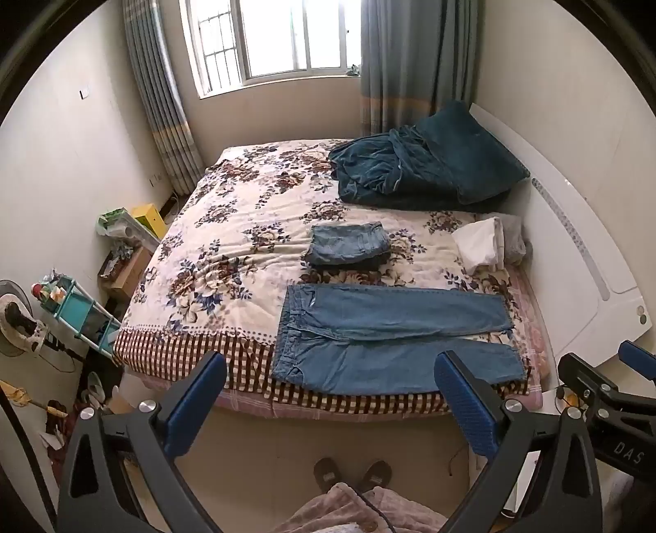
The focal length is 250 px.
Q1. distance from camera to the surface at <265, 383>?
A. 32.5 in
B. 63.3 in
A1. A. 32.5 in

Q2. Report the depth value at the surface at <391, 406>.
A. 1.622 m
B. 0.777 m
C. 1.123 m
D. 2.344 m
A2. B. 0.777 m

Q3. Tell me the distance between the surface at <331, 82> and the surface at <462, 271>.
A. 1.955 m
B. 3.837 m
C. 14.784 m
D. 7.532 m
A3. A. 1.955 m

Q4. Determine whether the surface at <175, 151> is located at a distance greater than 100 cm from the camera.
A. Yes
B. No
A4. A. Yes

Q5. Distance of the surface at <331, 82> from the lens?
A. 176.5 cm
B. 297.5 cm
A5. A. 176.5 cm

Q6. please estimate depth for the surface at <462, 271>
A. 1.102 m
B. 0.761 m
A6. A. 1.102 m

